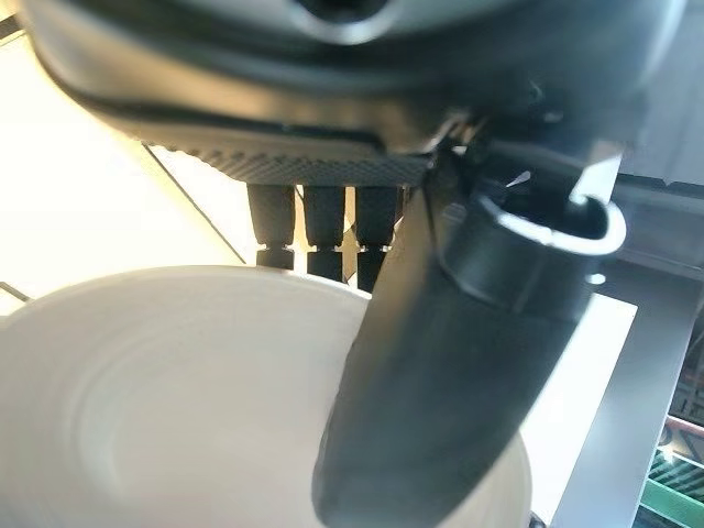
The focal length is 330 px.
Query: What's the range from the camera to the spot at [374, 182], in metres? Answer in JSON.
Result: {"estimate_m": 0.08}
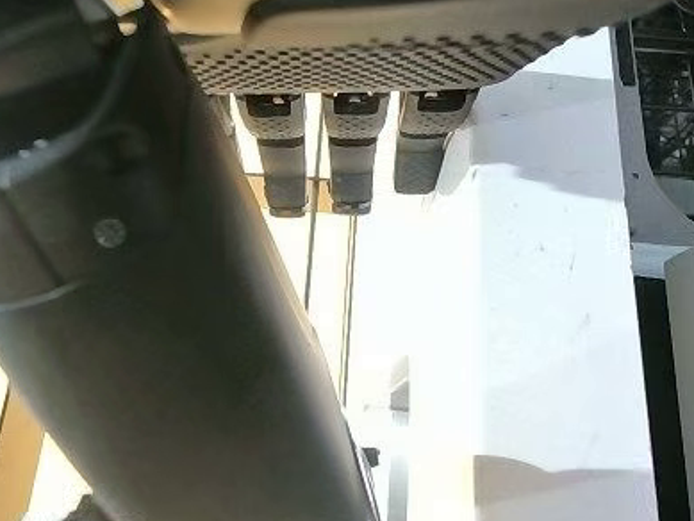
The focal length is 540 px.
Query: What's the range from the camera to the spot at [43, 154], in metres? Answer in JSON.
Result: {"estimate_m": 0.05}
